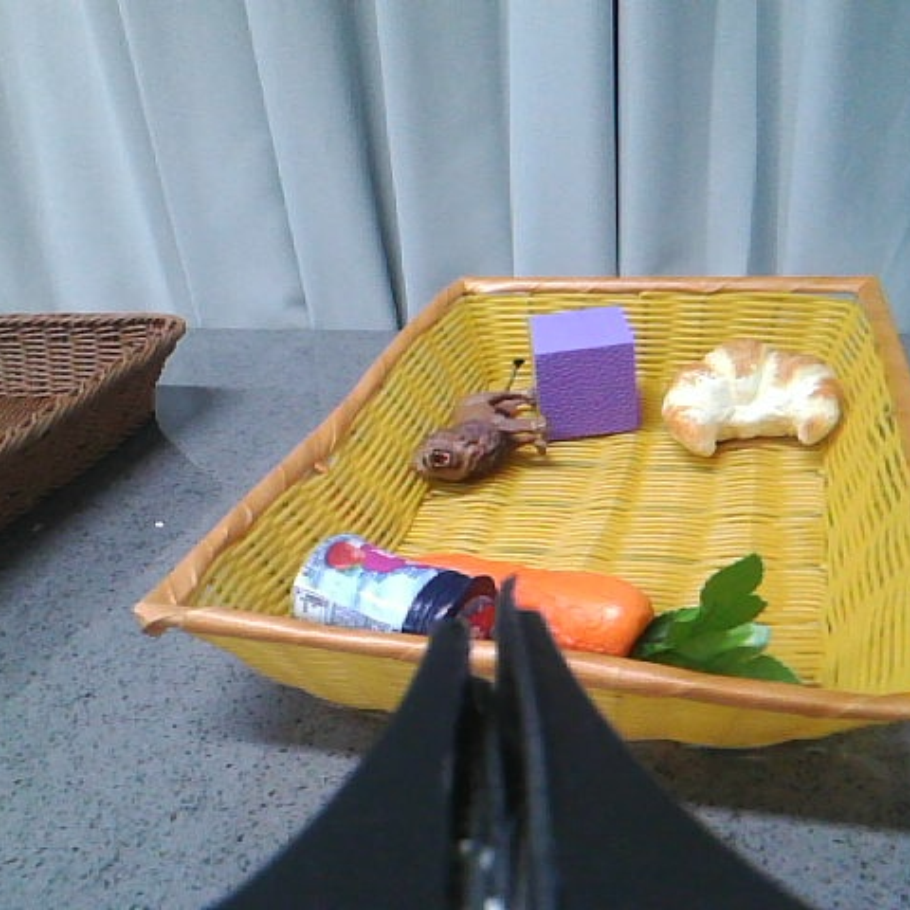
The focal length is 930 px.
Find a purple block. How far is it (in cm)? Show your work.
Pixel: (582, 349)
Endpoints: (579, 309), (591, 434)
Apparent size = √((591 − 579)² + (434 − 309)²) = 126 px
Physical size ≈ 7.9 cm
Depth = focal length × physical size / apparent size = 930 × 7.9 / 126 = 58.3 cm
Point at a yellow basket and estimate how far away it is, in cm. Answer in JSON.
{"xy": [844, 516], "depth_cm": 44.5}
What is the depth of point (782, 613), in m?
0.412
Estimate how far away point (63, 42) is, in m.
0.792
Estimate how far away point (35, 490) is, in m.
0.554
